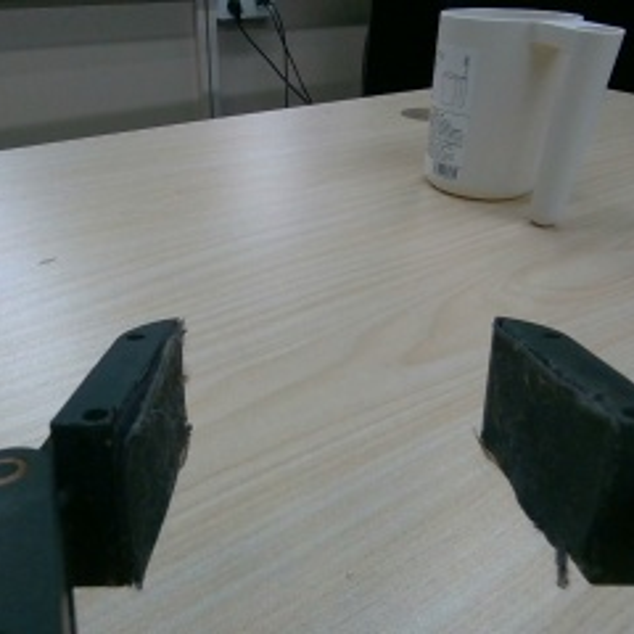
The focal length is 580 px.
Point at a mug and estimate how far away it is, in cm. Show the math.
Position in the image: (497, 106)
Endpoints: (434, 82), (593, 130)
Size in pixels = sqrt((593 - 434)^2 + (130 - 82)^2) = 166 px
True size: about 9.3 cm
Distance = focal length * true size / size in pixels = 580 * 9.3 / 166 = 32.5 cm
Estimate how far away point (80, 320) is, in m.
0.231
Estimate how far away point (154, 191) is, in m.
0.354
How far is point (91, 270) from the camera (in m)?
0.267
